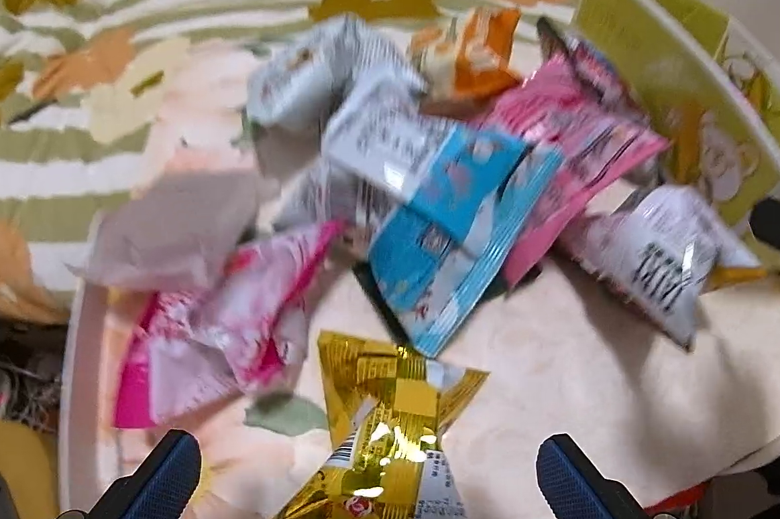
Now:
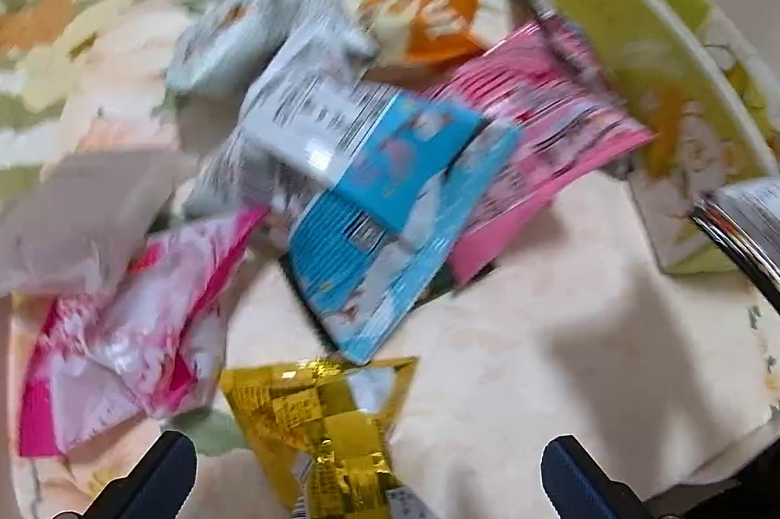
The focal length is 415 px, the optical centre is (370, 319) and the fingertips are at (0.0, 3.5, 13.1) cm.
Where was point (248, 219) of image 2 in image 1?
[328, 231]
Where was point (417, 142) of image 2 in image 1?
[475, 166]
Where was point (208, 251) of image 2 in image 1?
[297, 255]
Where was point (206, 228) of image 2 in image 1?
[294, 236]
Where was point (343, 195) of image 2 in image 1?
[415, 210]
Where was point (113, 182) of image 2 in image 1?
[210, 197]
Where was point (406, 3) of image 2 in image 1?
[449, 43]
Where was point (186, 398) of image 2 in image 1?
[277, 376]
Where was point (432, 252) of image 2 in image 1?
[490, 259]
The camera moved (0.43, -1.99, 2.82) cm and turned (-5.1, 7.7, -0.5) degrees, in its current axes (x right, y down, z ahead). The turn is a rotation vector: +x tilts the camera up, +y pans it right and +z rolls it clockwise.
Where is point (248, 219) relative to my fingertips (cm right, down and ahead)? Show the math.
Match in image 1: (328, 231)
Lens distortion: too large to triangulate
Estimated depth ≈ 15.5 cm
Right of the camera ≈ -4.8 cm
Down from the camera ≈ -3.9 cm
From the fingertips = (right, down, depth) - fingertips = (-4.8, -3.9, 15.5) - (0.0, 3.5, 13.1) = (-4.8, -7.4, 2.4) cm
Between the fingers? no
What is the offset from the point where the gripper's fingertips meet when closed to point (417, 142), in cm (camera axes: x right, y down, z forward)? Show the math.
Match in image 1: (475, 166)
Lens distortion: too large to triangulate
Estimated depth ≈ 13.7 cm
Right of the camera ≈ 1.7 cm
Down from the camera ≈ -6.3 cm
From the fingertips = (right, down, depth) - fingertips = (1.7, -6.3, 13.7) - (0.0, 3.5, 13.1) = (1.7, -9.8, 0.6) cm
Between the fingers? no
